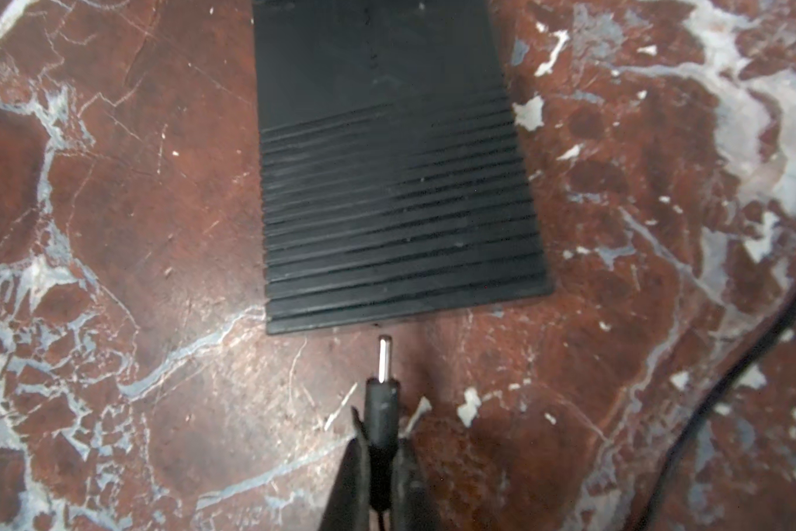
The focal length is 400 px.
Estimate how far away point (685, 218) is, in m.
0.106
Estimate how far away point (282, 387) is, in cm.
11.7
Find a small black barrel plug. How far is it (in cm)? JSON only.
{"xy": [381, 401], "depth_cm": 9.1}
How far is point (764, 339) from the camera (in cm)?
9.7
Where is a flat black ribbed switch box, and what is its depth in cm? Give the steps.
Position in the image: (386, 120)
Opposite edges: (257, 105), (506, 93)
Apparent size = √((506 − 257)² + (105 − 93)²) = 249 px
Real size ≈ 6.5 cm
Depth = focal length × real size ÷ apparent size = 400 × 6.5 ÷ 249 = 10.4 cm
